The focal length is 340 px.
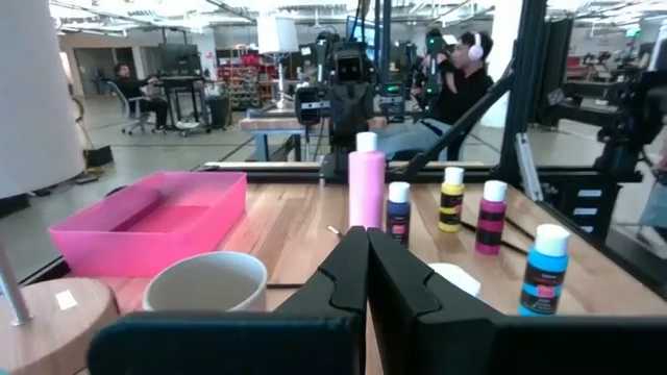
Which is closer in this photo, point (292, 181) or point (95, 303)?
point (95, 303)

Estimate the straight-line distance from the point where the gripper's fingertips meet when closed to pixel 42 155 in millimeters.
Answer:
279

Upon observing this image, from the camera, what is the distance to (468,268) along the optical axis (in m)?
0.439

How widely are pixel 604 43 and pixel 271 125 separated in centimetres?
406.7

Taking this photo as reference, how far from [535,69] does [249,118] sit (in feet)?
5.094

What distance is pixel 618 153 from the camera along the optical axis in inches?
29.54

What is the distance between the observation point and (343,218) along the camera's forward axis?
1.969 feet

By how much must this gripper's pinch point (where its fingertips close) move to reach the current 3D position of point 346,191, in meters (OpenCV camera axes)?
(0.014, -0.018, 0.621)

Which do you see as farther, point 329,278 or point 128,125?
point 128,125

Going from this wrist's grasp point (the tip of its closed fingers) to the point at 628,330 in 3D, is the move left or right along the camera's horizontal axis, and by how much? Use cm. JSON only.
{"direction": "right", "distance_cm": 2.0}

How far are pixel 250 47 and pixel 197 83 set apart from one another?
0.942 m

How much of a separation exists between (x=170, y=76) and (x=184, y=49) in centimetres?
43.4

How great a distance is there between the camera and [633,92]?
70.2 centimetres

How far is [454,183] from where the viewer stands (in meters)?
0.528

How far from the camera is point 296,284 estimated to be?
0.414 metres

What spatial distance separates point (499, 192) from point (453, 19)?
4534 millimetres

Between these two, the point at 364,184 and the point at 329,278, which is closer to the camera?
the point at 329,278

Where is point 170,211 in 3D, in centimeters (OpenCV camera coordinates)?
(-31.3, 4.1, 63.8)

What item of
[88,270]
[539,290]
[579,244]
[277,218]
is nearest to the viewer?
[539,290]

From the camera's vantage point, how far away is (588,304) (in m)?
0.364

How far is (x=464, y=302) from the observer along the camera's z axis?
0.061 metres

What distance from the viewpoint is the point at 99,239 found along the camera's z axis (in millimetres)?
414

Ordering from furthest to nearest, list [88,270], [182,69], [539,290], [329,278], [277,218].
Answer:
[182,69], [277,218], [88,270], [539,290], [329,278]

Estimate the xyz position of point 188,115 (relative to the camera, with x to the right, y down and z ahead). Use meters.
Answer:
(-2.292, -1.173, 5.226)

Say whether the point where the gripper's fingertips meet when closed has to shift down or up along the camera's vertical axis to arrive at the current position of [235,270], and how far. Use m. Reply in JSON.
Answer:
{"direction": "down", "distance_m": 0.047}

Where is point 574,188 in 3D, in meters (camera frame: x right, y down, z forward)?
(0.554, -0.006, 0.774)

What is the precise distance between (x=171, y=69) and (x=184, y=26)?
2.015ft
